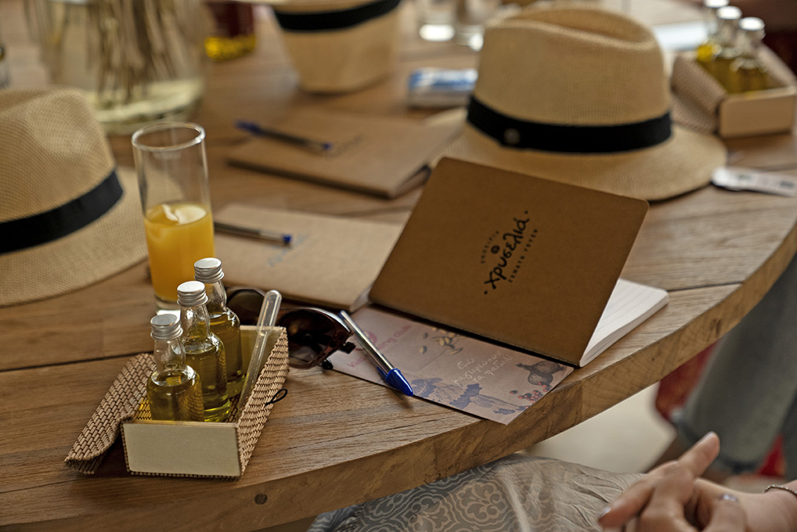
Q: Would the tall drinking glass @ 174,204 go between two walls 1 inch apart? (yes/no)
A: No
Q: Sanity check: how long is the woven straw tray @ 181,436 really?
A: 6.4 inches
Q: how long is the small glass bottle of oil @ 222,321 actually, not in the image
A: 4.0 inches
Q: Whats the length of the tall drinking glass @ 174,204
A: 6.2 inches
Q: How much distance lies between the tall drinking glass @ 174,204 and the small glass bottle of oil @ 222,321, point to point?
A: 7.4 inches
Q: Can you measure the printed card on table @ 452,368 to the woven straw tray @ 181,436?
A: 9.1 inches
